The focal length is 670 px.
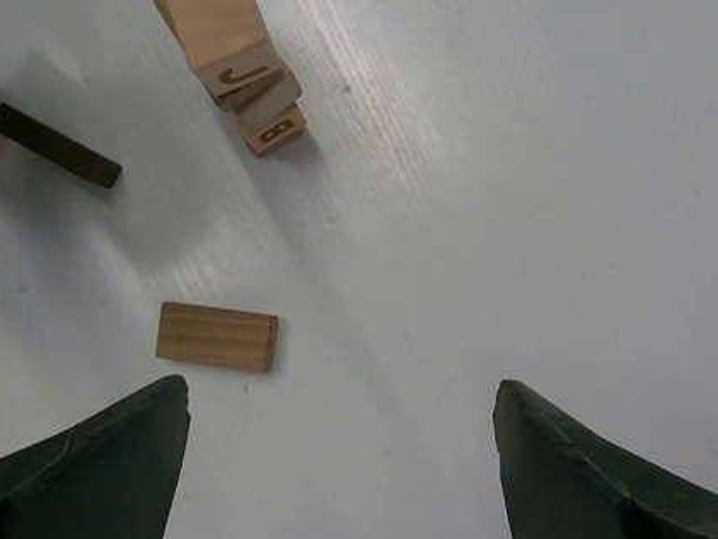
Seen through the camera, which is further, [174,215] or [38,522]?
[174,215]

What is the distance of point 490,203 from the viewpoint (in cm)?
35.3

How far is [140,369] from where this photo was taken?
1.193 ft

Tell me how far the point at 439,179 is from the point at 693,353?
159 mm

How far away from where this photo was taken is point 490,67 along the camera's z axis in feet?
1.171

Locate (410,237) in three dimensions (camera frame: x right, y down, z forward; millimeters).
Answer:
(27, -16, 355)

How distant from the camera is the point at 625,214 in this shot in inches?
13.66

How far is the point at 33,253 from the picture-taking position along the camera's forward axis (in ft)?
1.221

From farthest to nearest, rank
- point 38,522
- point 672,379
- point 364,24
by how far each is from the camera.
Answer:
point 364,24 → point 672,379 → point 38,522

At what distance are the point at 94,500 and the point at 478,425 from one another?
274mm

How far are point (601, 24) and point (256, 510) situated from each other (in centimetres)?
31.4

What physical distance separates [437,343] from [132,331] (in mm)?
165

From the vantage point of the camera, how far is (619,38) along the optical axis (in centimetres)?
35.2

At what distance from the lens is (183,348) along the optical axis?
1.142 feet

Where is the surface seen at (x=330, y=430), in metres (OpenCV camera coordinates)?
(-0.015, 0.086, 0.353)

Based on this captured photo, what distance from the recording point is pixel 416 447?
34.9 centimetres

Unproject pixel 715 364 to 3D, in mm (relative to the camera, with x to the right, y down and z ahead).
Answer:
(183, 49, 339)

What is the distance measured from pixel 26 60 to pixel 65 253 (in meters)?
0.110

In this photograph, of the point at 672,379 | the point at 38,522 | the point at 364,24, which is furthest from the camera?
the point at 364,24

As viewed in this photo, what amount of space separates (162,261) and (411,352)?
143 millimetres

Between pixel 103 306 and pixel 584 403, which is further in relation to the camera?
pixel 103 306

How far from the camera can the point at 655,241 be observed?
0.345 metres
